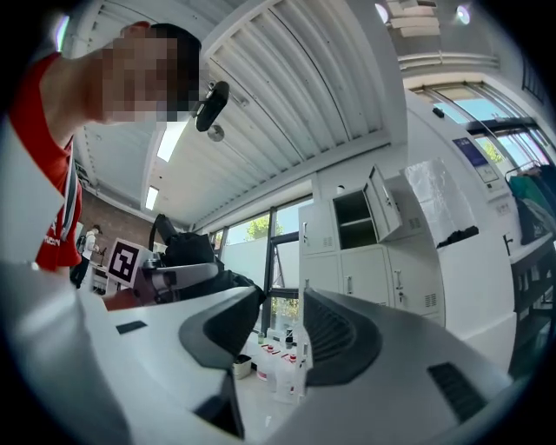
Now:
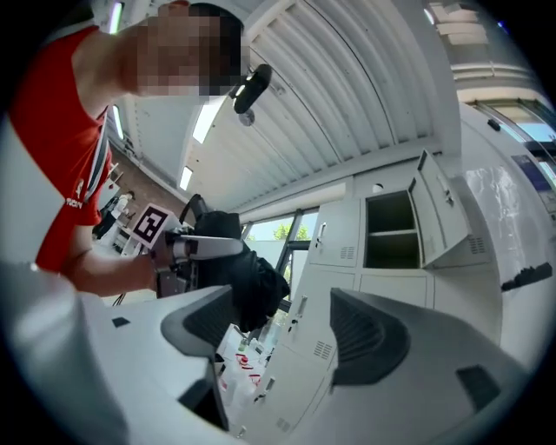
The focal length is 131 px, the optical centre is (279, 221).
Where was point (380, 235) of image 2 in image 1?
[348, 225]
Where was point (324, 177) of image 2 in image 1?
[291, 176]
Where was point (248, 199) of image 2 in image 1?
[220, 205]
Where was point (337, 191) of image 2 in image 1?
[304, 186]
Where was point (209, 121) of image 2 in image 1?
[175, 139]
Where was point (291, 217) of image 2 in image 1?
[266, 215]
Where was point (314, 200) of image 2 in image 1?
[284, 197]
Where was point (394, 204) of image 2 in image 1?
[355, 200]
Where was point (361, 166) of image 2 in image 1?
[323, 163]
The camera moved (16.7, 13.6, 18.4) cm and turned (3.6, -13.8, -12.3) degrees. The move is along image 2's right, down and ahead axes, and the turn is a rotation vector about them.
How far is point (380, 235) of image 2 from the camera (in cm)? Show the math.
Same point in image 1: (348, 225)
Lens distortion: too large to triangulate
Estimated depth ~ 56.9 cm
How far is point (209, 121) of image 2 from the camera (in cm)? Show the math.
Same point in image 1: (175, 139)
Lens distortion: too large to triangulate
Estimated depth ~ 125.4 cm
